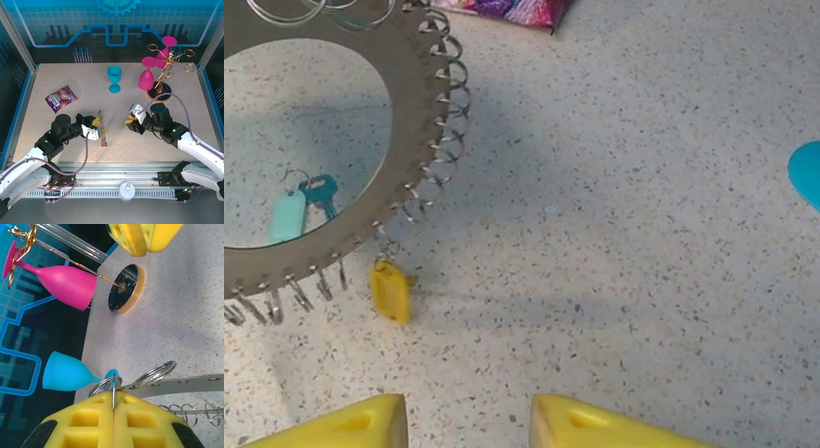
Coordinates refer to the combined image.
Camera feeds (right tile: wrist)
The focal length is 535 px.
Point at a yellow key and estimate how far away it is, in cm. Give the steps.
Pixel: (389, 291)
Edges: (372, 288), (410, 293)
Span in the image = sqrt((410 - 372)^2 + (293 - 288)^2) = 38 px
Real span ≈ 2.1 cm
Distance from the camera = focal length * real span / span in the image = 535 * 2.1 / 38 = 29.6 cm
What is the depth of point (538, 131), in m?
0.39
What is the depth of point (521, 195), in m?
0.36
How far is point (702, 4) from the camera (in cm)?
48.3
